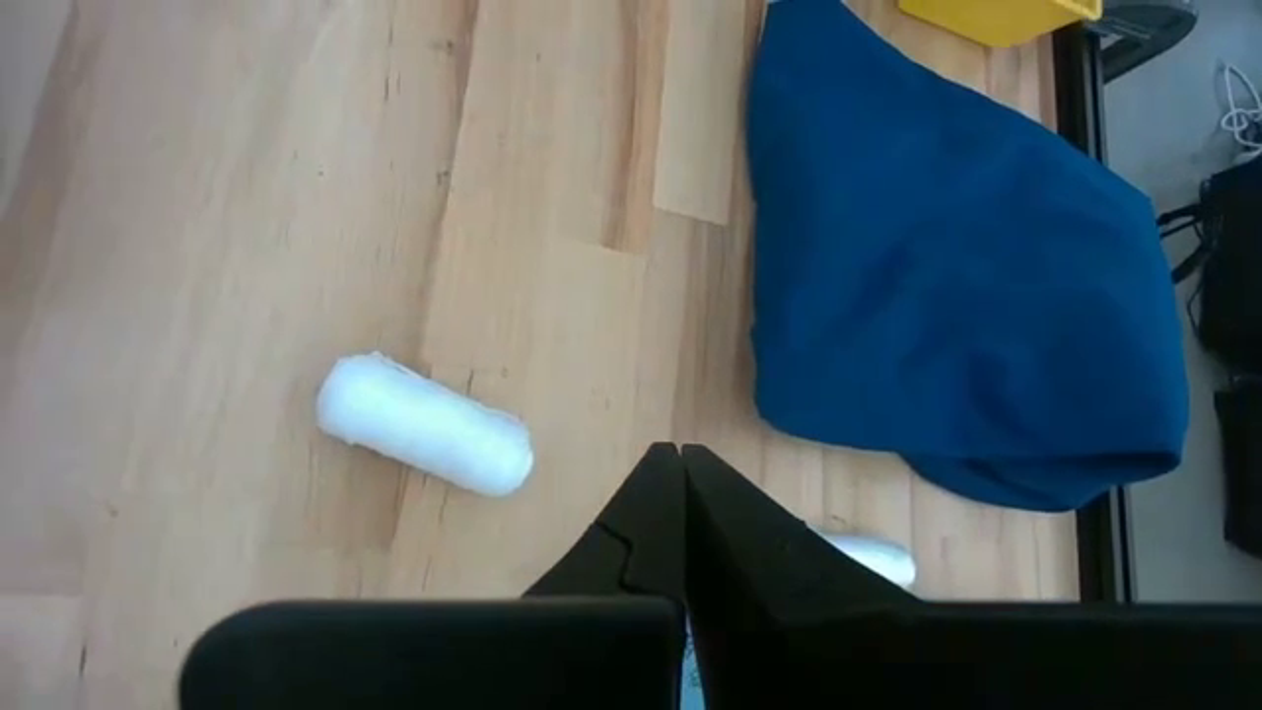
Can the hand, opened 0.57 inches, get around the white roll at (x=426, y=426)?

no

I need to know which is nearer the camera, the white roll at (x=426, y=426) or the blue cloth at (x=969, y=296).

Of the white roll at (x=426, y=426) and the blue cloth at (x=969, y=296), the shallower in depth is the white roll.

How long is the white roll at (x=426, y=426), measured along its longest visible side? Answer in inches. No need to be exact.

Along its longest axis, the white roll at (x=426, y=426) measures 3 inches.

